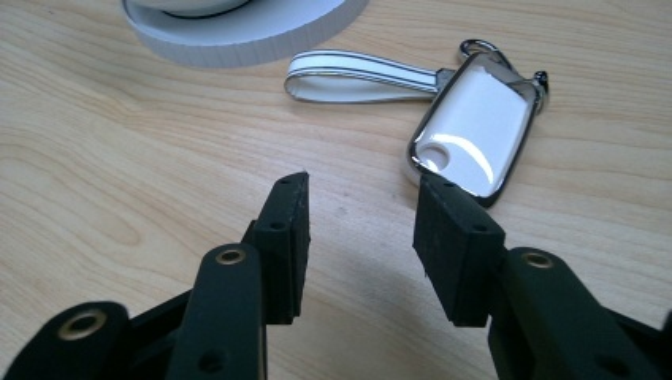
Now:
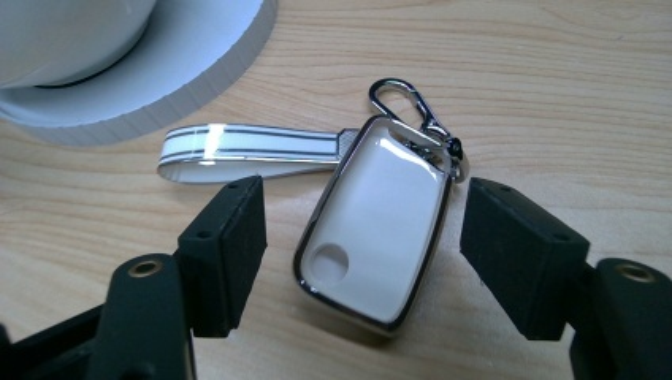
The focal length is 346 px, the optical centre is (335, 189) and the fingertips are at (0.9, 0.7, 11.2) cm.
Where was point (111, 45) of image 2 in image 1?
out of view
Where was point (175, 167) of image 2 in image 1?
[298, 82]
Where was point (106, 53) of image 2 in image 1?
out of view
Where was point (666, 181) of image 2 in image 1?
out of view
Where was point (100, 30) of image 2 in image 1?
out of view
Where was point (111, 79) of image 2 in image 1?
[237, 17]
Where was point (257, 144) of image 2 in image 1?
[374, 69]
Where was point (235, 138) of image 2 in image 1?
[356, 62]
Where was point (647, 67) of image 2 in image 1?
out of view
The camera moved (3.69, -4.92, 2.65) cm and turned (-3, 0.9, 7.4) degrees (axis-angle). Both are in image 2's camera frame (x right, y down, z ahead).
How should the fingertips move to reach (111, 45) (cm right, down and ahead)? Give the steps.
In image 1: out of view, so can't triangulate
Depth by eye ≈ 15.1 cm
Right of the camera ≈ -9.9 cm
Down from the camera ≈ -6.4 cm
From the fingertips = (right, down, depth) - fingertips = (-9.9, -6.4, 15.1) - (0.9, 0.7, 11.2) = (-10.8, -7.1, 3.9) cm
Between the fingers? no
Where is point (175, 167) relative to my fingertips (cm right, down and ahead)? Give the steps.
In image 1: (298, 82)
Lens distortion: small
Without the rotation = (298, 82) rotated by (3, -0.9, -7.4) degrees = (277, 68)
Parallax in x = 277 - 175 = 102 px
Pixels from centre = 277 - 335 = -58 px
Depth = (focal length × move right - pixels from centre × move ahead) / parallax = (346 × 3.69 - (-58) × 2.65) / 102 = (1276.74 - (-153.7)) / 102 = 1430.44 / 102 = 14.0 cm
Right of the camera = (x - centre x) × depth / focal length = (175 - 335) × 14.0 / 346 = -6.5 cm
Down from the camera = (y - centre y) × depth / focal length = (167 - 189) × 14.0 / 346 = -0.9 cm
From the fingertips = (right, down, depth) - fingertips = (-6.5, -0.9, 14.0) - (0.9, 0.7, 11.2) = (-7.4, -1.6, 2.8) cm
Between the fingers? no
